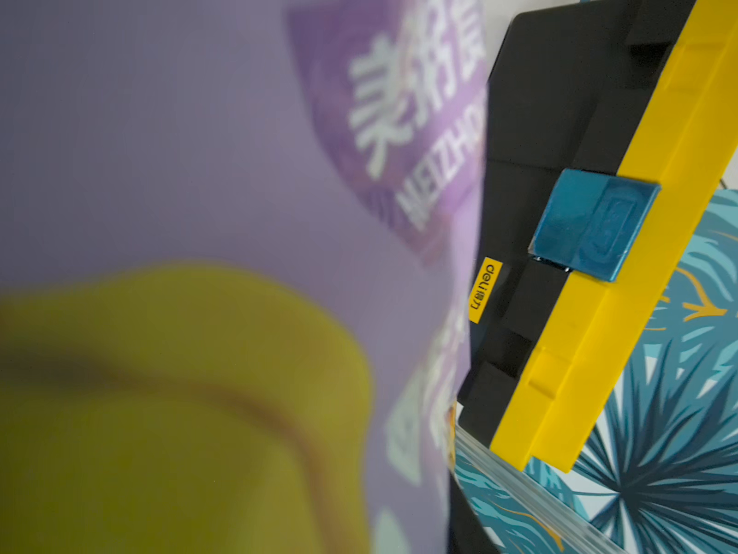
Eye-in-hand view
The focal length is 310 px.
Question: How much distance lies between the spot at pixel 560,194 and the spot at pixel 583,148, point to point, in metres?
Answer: It's about 0.035 m.

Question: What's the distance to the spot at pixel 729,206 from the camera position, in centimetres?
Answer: The camera is 36.4 cm from the spot at pixel 729,206.

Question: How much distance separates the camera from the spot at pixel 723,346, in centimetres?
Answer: Approximately 39.6 cm.

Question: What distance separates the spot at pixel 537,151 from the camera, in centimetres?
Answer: 26.2 cm from the camera.

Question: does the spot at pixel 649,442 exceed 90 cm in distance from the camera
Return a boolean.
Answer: false

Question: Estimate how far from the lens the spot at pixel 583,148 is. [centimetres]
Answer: That's 23.4 cm.

